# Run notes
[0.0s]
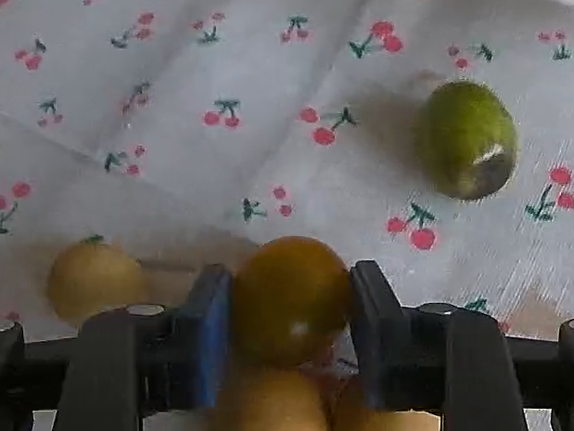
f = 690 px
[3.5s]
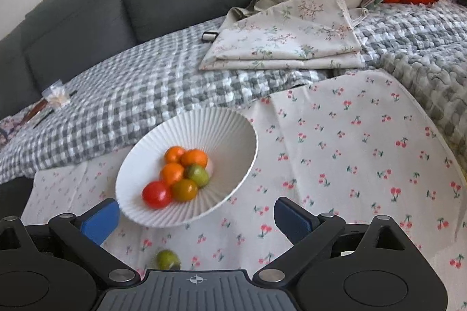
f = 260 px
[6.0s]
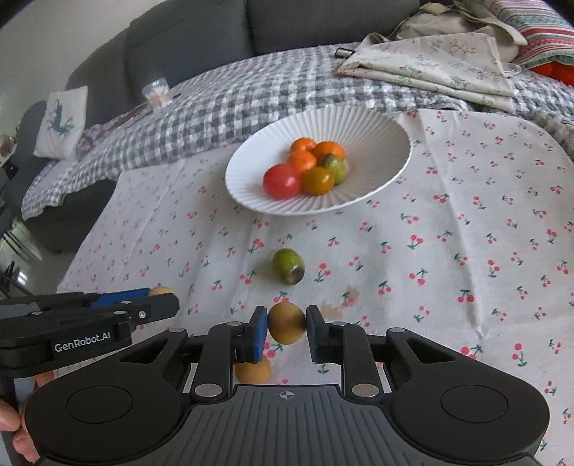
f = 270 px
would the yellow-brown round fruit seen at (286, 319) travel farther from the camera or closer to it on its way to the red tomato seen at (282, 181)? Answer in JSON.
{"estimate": "farther"}
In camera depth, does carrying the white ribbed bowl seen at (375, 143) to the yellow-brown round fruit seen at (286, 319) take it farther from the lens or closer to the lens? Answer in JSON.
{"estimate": "closer"}
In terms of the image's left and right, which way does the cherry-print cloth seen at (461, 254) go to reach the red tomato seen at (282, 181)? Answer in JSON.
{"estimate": "left"}
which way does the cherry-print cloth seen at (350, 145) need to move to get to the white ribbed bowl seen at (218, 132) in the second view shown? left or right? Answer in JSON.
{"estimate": "left"}
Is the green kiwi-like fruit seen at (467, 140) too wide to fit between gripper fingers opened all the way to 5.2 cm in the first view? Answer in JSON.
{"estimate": false}
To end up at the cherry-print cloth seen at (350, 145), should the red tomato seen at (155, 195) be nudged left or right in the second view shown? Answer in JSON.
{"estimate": "right"}
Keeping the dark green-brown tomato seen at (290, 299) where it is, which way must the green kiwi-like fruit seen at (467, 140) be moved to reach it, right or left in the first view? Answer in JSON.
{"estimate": "left"}
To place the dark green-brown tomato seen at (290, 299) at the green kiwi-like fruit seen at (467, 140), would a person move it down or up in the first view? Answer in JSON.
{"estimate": "up"}
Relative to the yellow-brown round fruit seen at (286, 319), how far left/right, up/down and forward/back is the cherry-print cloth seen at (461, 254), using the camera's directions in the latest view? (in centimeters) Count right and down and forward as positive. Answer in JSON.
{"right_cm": 14.9, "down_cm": -2.8, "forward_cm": 7.1}
